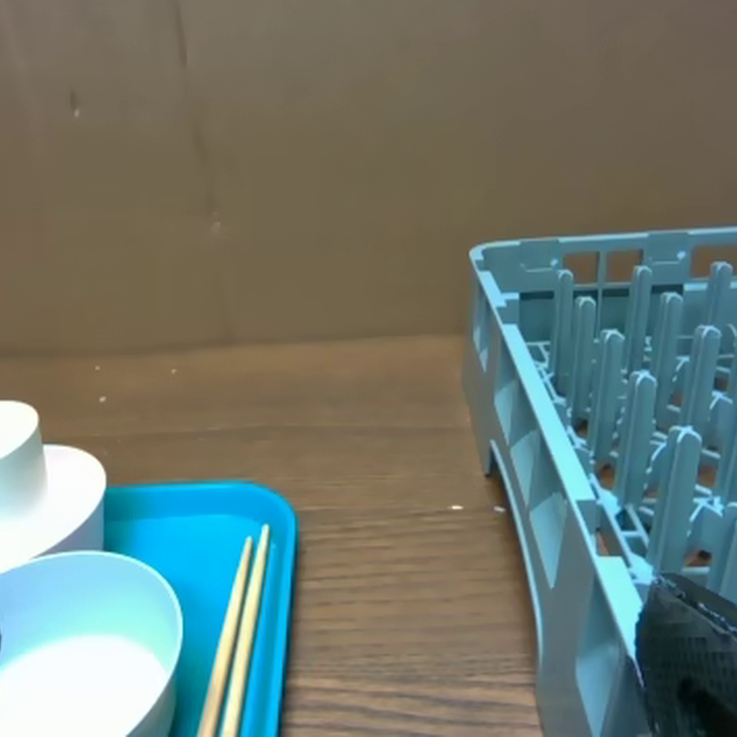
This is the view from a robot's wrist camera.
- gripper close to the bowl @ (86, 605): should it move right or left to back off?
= right
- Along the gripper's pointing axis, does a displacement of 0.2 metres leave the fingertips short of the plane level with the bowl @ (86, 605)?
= no
